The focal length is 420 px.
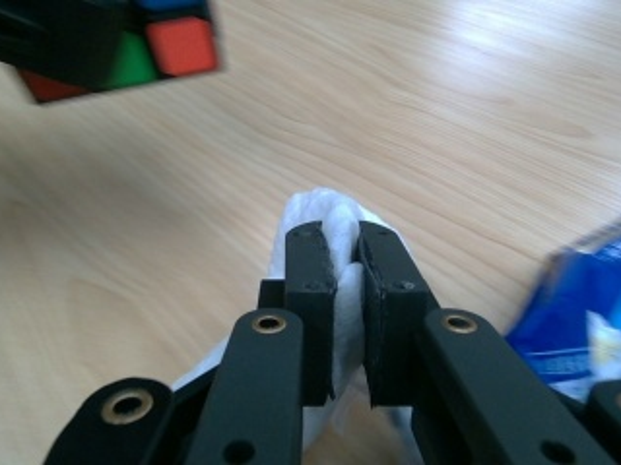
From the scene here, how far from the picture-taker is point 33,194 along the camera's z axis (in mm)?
184

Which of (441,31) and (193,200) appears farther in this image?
(441,31)

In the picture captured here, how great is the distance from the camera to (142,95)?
238mm

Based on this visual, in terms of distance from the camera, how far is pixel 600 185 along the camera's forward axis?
18.8cm

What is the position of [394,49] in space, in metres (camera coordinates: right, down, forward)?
(0.055, -0.119, 0.275)

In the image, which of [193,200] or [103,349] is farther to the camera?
[193,200]

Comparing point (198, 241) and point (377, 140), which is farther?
point (377, 140)

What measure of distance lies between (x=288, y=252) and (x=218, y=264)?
0.249 ft

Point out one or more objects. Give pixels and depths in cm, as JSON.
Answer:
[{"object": "white wipe", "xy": [321, 219], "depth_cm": 11.3}]

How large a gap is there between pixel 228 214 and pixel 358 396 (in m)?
0.092

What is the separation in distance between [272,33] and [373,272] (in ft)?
0.842

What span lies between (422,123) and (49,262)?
0.599ft

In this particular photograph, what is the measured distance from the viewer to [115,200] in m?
0.182

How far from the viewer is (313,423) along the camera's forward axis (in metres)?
0.111

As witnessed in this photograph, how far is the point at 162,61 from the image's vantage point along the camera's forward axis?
4.64 inches

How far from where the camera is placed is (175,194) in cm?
18.4

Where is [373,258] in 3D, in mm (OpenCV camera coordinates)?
(13, 5, 87)

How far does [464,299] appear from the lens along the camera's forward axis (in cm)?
14.8
